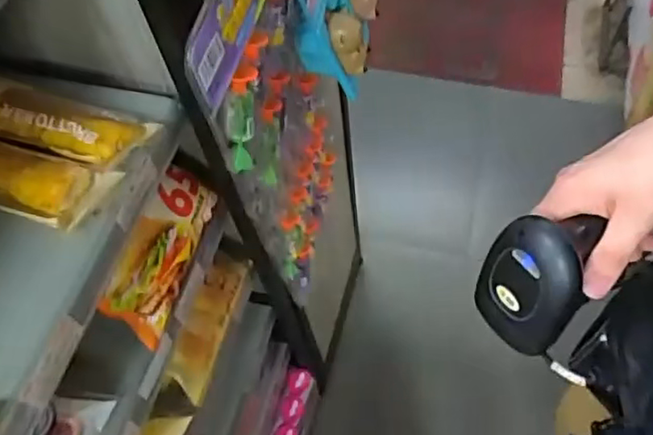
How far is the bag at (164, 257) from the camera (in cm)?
57.0
